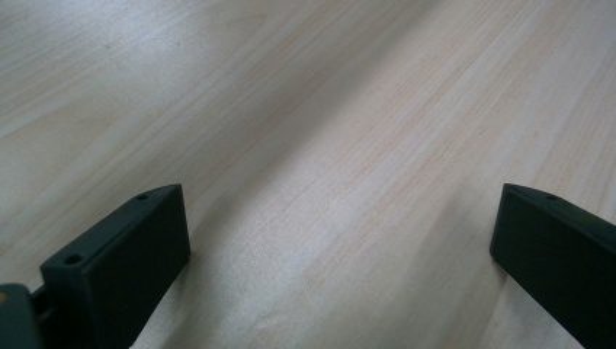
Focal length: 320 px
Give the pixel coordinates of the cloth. I don't see any cloth in this image.
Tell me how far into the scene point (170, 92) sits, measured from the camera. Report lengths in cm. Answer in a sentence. The depth of point (170, 92) is 16.0 cm.
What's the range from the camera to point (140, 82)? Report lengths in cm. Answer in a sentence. Point (140, 82) sits 16.3 cm from the camera.
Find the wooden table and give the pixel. (304, 109)
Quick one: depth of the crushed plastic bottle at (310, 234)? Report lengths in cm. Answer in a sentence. I don't see the crushed plastic bottle anywhere in the frame.
